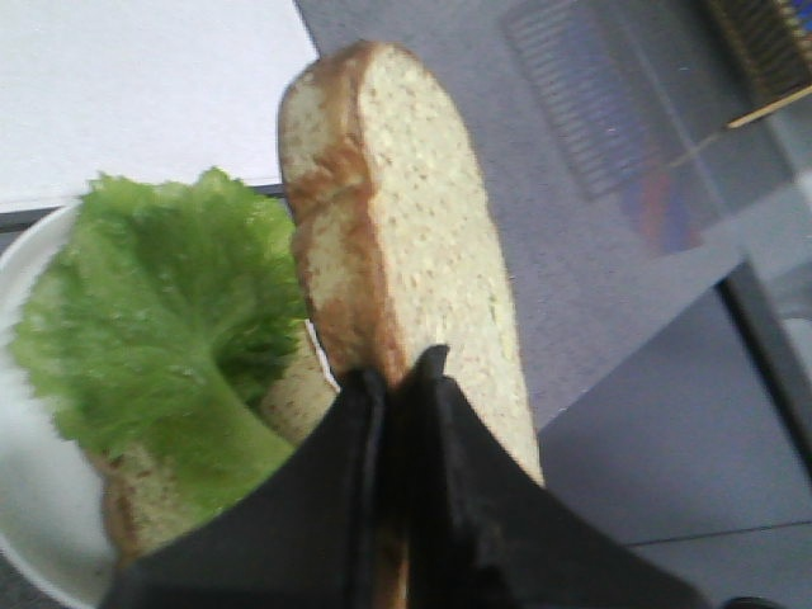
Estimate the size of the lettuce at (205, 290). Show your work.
Real size ≈ 12.6 cm
Edges: (110, 460), (259, 196)
Size in pixels = √((259 − 110)² + (460 − 196)²) = 303 px
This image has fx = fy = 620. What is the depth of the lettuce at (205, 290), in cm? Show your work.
Distance = focal length × real size / size in pixels = 620 × 12.6 / 303 = 25.8 cm
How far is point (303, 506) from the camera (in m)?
0.072
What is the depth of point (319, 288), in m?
0.117
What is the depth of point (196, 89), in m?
0.340
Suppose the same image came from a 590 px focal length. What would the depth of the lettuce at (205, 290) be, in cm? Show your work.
Distance = focal length × real size / size in pixels = 590 × 12.6 / 303 = 24.5 cm
